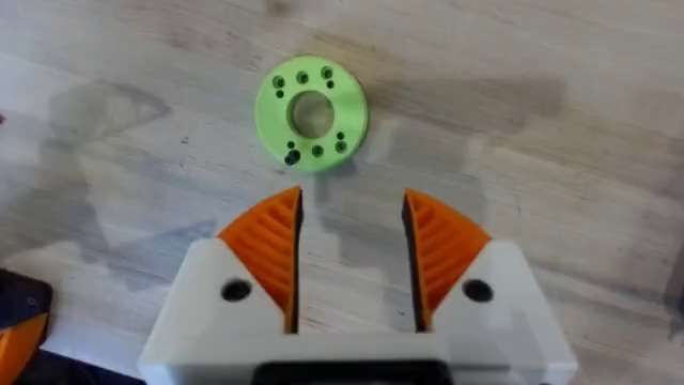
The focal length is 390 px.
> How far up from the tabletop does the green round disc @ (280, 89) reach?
Roughly 21 millimeters
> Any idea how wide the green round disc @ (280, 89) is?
Roughly 88 millimeters
